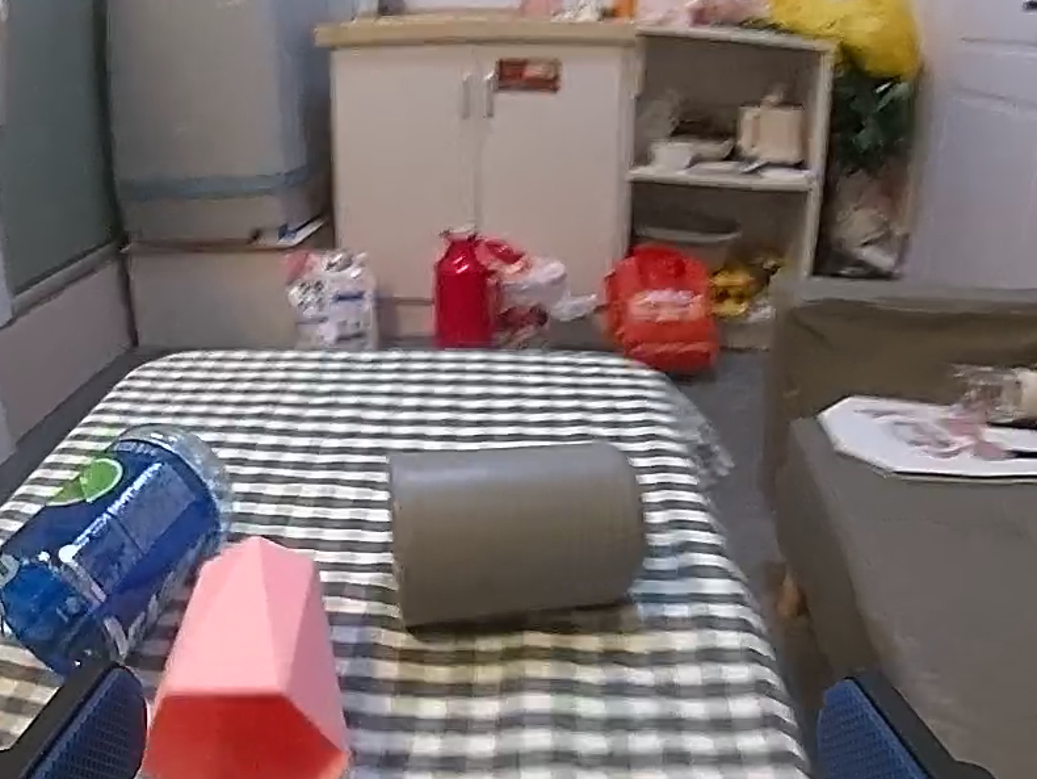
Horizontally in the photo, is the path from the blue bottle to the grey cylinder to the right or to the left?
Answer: right
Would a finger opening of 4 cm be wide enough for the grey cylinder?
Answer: no
